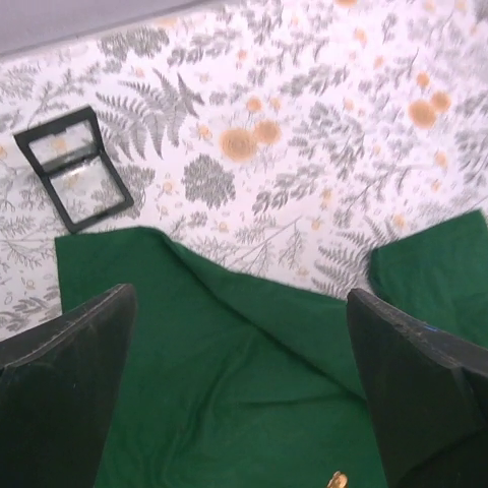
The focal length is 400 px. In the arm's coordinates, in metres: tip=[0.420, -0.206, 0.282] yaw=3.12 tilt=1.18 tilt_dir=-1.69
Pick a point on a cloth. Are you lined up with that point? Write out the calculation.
Cloth: at (441, 275)
Spot straight below the gripper: (181, 339)
Offset right in the image ≈ 0.302 m
Offset up in the image ≈ 0.082 m
Image right, in the arm's axes = (cos(yaw), sin(yaw)) = (cos(3.12), sin(3.12)) = (-1.000, 0.022)
Image up, in the arm's axes = (-sin(yaw), cos(yaw)) = (-0.022, -1.000)
Move = offset right * image right + offset up * image up = 0.302 * (-1.000, 0.022) + 0.082 * (-0.022, -1.000) = (-0.304, -0.075) m
New position = tip + move = (0.420, -0.206) + (-0.304, -0.075) = (0.116, -0.281) m
Length of the move = sqrt((-0.304)^2 + (-0.075)^2) = 0.313 m
Lined up (within 0.02 m)? 0.313 >= 0.02, so no
